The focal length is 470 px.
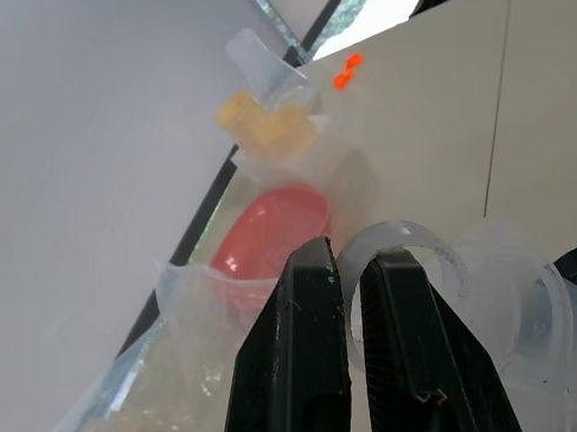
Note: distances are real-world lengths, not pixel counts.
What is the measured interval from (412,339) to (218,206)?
67.2cm

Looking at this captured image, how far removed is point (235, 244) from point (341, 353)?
18.47 inches

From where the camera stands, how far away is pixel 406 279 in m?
0.08

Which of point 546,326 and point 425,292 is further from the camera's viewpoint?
point 546,326

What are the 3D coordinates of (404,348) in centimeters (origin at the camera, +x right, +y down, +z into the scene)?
(1.6, 1.8, 6.4)

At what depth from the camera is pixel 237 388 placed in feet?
0.21

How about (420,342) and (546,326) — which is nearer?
(420,342)

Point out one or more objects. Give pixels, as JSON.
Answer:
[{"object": "plunger ring", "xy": [398, 232]}]

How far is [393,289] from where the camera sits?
0.07 meters

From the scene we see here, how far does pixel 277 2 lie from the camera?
3.118 ft

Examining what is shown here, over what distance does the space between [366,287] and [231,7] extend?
2.948ft

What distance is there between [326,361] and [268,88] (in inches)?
24.88

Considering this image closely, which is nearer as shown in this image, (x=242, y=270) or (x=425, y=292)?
(x=425, y=292)

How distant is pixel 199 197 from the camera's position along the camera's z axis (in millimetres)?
789

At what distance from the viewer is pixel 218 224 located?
2.262 feet

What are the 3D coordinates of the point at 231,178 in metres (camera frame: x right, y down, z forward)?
(-0.089, -0.060, 0.736)

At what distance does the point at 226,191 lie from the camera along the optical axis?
72.7 centimetres

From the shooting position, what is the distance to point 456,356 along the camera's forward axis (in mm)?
64
